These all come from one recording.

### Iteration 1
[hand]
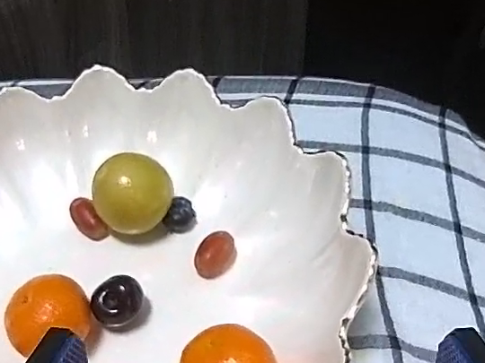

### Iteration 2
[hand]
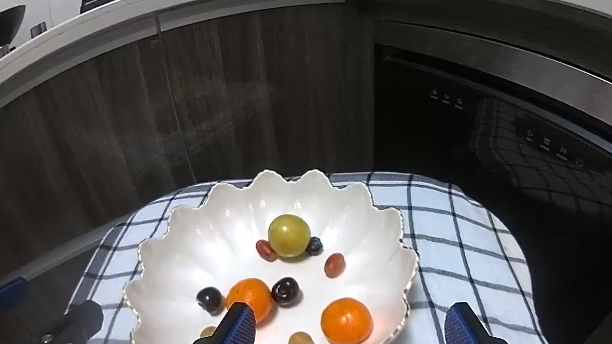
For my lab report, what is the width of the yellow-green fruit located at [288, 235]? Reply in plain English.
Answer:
The real-world width of the yellow-green fruit located at [288, 235] is close to 49 mm.
